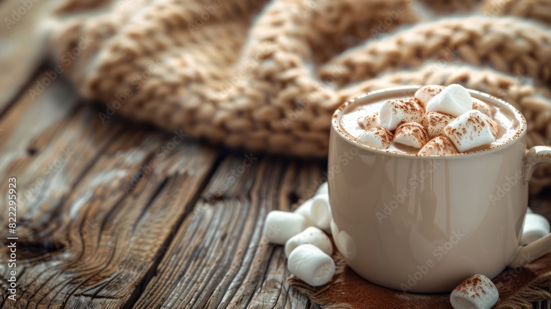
Q1. which one closer to camera, the mug rim or point (244, 117)?
A1. The mug rim is in front.

Q2. closest to cam between point (159, 172) and point (481, 238)?
A2. Point (481, 238) is in front.

Q3. Does point (400, 180) lie beyond 0.8 meters of the camera? (Y/N)
A3. N

